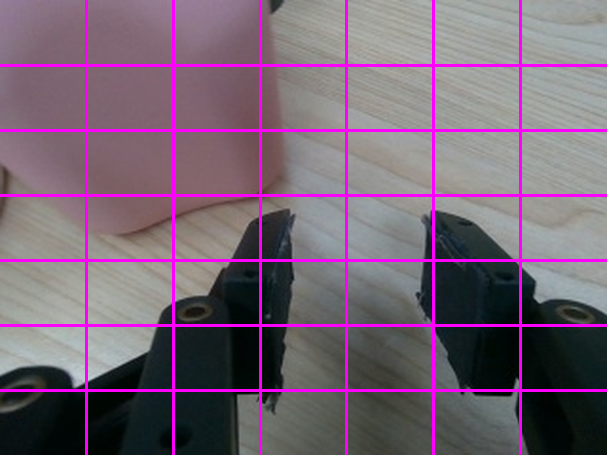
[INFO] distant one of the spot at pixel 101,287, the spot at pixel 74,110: the spot at pixel 101,287
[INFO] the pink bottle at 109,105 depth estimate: 8.6 centimeters
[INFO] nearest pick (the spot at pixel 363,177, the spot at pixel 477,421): the spot at pixel 477,421
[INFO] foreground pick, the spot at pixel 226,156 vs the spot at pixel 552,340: the spot at pixel 552,340
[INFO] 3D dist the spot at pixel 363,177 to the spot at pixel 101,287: 8.7 centimeters
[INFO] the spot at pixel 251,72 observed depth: 9.3 centimeters
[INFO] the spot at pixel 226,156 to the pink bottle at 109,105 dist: 3.3 centimeters
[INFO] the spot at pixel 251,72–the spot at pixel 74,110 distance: 3.7 centimeters
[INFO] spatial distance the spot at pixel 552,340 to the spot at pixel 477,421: 5.4 centimeters
